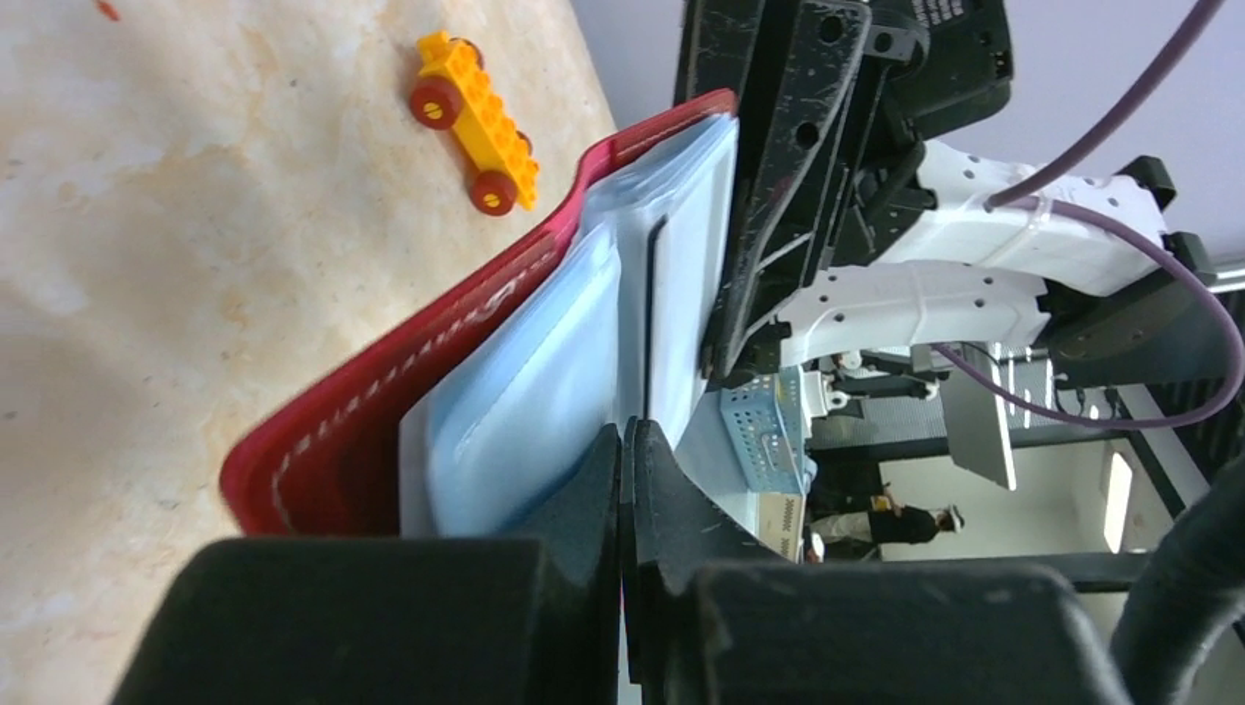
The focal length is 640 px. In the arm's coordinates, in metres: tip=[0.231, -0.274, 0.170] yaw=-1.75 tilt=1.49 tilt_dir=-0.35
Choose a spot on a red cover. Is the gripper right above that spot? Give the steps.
Red cover: at (309, 473)
Spot straight below the gripper: (188, 508)
Error right in the image ≈ -0.074 m, ignoring height (the point only appears right of the landing spot because of the viewpoint)
Error up in the image ≈ -0.032 m, ignoring height (the point only appears above the landing spot because of the viewpoint)
Image right, in the arm's axes = (cos(yaw), sin(yaw)) = (cos(-1.75), sin(-1.75)) = (-0.178, -0.984)
Image up, in the arm's axes = (-sin(yaw), cos(yaw)) = (0.984, -0.178)
Move = error right · image right + error up · image up = -0.074 · (-0.178, -0.984) + (-0.032) · (0.984, -0.178) = (-0.018, 0.079) m
Goal = tip + move = (0.231, -0.274) + (-0.018, 0.079) = (0.213, -0.195) m
Distance to move = √((-0.018)² + 0.079²) = 0.081 m
Lined up (within 0.02 m)? 0.081 ≥ 0.02, so no
